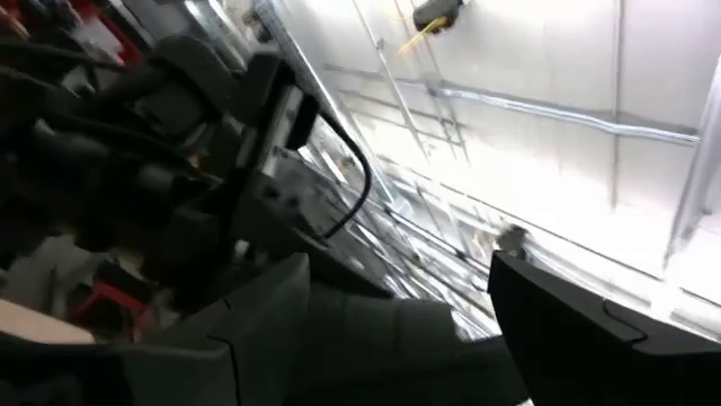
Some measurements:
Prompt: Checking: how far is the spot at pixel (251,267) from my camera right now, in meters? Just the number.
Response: 0.161

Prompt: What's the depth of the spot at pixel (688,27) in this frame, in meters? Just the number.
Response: 1.712

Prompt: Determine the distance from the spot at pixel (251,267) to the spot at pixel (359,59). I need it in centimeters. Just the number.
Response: 403.2

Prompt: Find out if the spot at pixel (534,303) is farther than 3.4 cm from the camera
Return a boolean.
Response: true

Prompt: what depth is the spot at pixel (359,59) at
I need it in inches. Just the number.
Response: 152.4

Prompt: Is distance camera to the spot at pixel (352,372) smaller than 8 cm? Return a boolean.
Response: false

